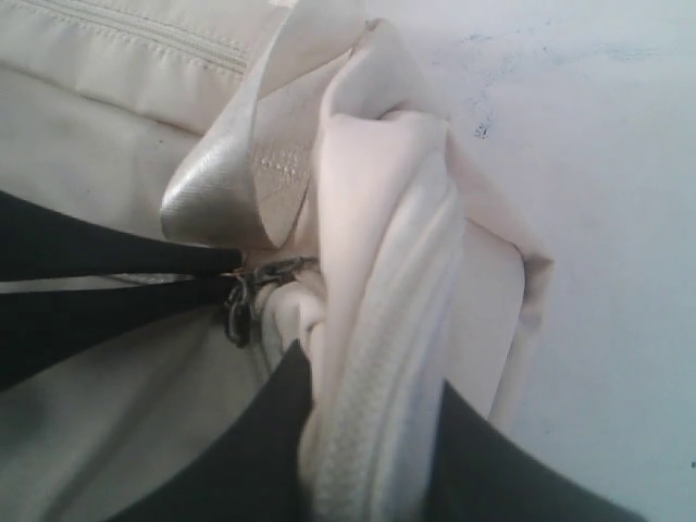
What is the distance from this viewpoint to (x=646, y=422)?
25.2 cm

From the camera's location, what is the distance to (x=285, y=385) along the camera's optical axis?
0.095 meters

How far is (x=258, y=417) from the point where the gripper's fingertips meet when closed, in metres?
0.038

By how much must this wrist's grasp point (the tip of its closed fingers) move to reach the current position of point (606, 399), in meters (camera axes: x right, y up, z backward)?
(0.121, -0.042, -0.136)

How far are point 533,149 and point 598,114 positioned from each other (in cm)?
3.9

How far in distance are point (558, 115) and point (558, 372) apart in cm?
13.6

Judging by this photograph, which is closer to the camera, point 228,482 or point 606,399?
point 228,482

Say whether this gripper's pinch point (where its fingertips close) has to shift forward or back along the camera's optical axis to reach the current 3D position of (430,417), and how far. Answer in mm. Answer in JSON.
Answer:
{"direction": "back", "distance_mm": 36}

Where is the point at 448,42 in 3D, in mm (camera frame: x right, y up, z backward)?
(59, 114, -312)

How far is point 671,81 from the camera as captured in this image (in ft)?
0.946

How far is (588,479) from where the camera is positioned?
0.249 metres

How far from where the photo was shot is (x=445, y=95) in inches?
11.96

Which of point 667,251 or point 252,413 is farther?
point 667,251

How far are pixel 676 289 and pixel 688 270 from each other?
0.012 metres

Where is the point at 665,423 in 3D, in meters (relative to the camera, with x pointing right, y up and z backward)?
(0.147, -0.085, -0.251)

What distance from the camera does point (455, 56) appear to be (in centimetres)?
30.9

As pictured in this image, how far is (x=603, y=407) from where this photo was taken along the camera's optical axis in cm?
25.6

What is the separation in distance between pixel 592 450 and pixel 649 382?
0.043m

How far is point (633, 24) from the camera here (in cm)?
29.8

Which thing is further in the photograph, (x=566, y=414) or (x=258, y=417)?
(x=566, y=414)

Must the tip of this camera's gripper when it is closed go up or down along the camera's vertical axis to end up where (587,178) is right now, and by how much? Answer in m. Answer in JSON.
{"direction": "up", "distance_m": 0.066}

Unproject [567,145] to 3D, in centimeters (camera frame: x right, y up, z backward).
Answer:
(11.7, 5.1, -28.8)

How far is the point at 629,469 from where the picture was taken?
24.8cm

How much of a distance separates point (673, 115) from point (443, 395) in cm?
26.4

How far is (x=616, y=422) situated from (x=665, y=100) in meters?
0.168
